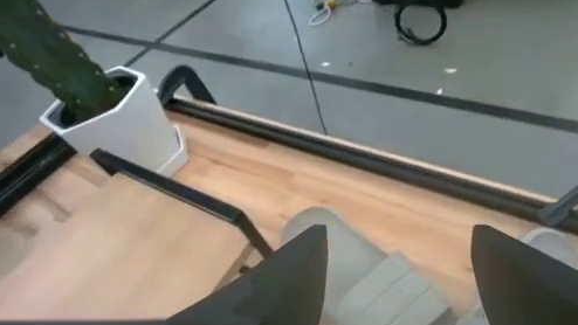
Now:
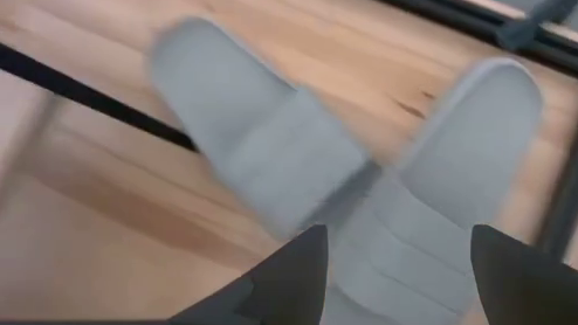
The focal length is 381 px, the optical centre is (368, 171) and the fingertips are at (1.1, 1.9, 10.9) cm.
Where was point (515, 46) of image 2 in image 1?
[555, 222]
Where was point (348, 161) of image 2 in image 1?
[433, 305]
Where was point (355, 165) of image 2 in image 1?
[439, 309]
